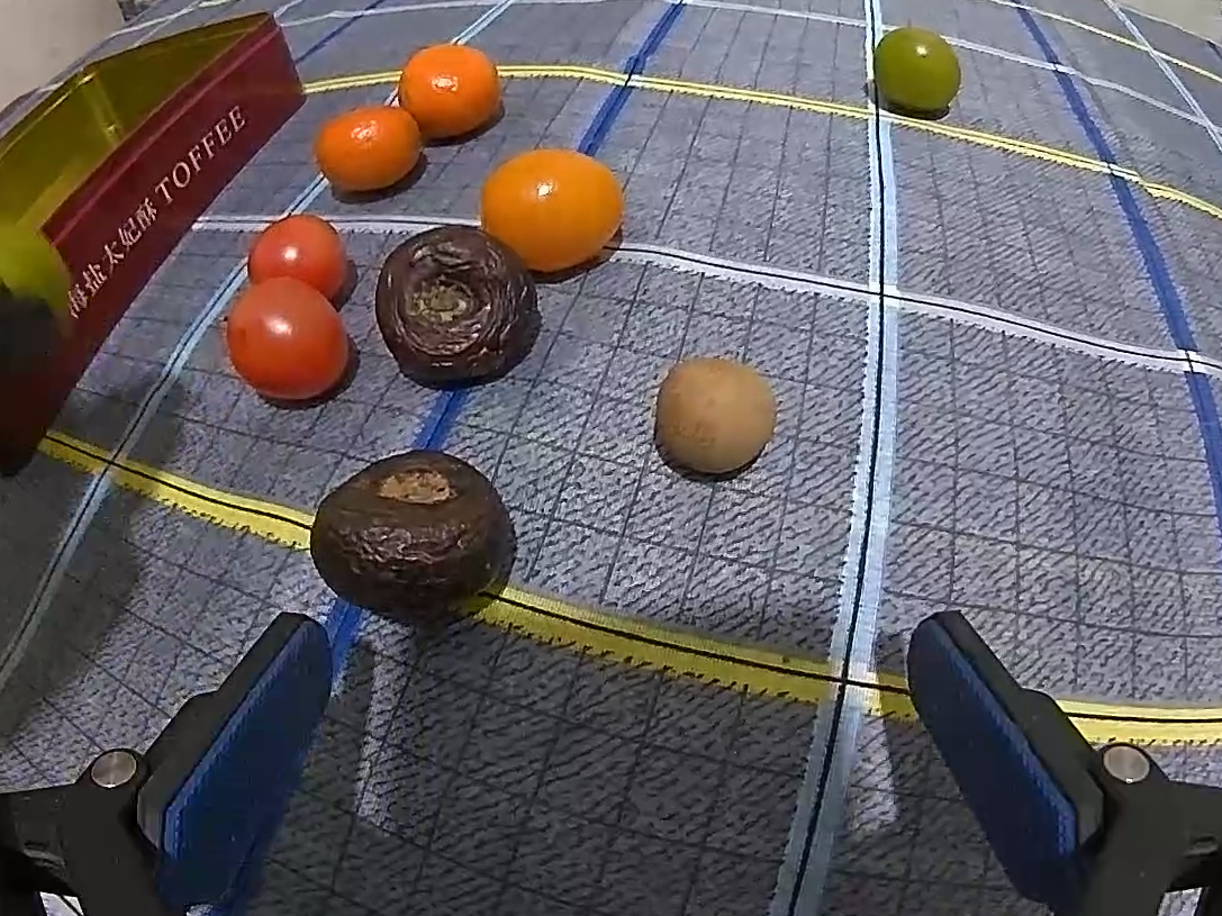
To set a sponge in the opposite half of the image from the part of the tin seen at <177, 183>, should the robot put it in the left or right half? right
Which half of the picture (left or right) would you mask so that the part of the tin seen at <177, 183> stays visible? right
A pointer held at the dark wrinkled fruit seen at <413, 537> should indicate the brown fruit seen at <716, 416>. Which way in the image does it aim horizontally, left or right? right
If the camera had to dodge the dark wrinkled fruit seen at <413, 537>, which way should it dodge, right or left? right
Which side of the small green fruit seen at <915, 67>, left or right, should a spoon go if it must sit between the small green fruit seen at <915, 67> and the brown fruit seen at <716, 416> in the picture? left
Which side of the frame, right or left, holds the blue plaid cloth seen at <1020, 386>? right
